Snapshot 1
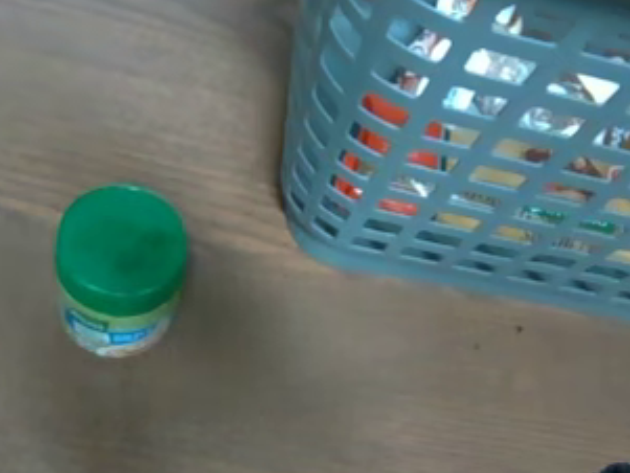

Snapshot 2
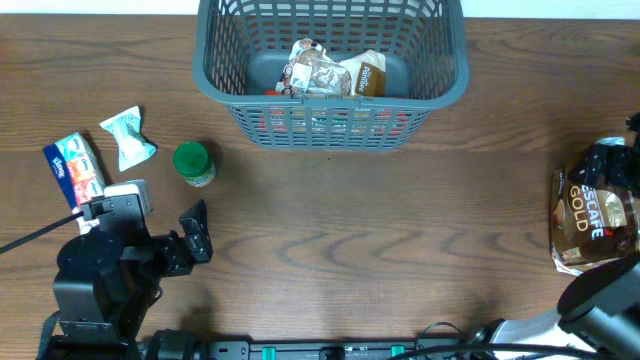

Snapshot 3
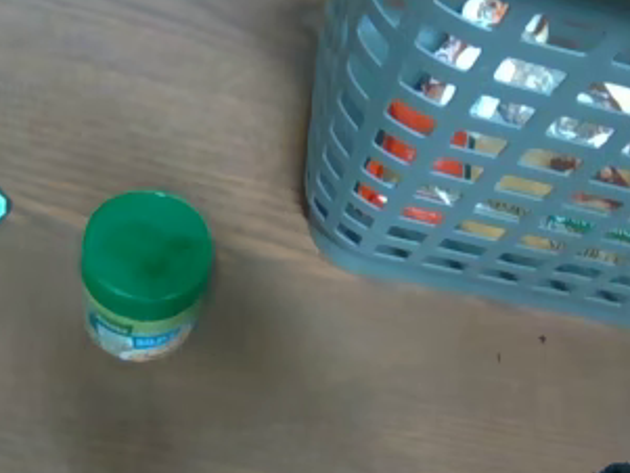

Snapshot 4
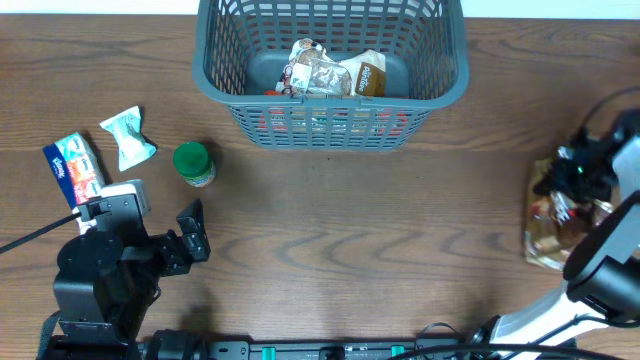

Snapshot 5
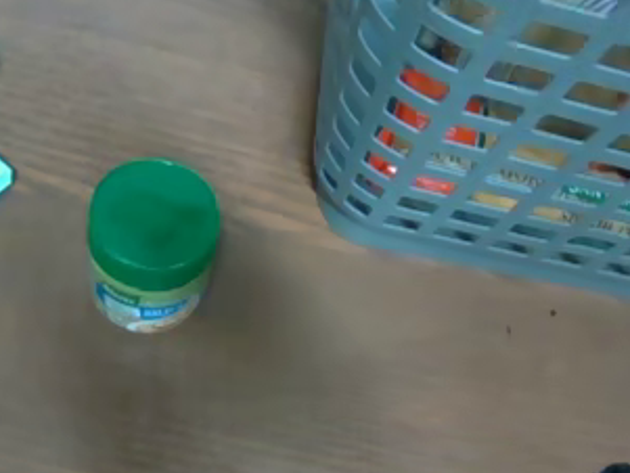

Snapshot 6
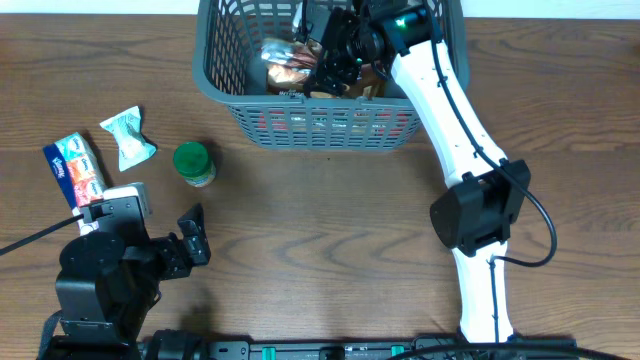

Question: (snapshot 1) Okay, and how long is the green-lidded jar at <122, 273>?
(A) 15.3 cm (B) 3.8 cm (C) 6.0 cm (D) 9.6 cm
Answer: (D)

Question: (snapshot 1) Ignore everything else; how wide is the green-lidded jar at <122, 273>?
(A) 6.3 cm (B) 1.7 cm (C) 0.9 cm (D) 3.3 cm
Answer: (A)

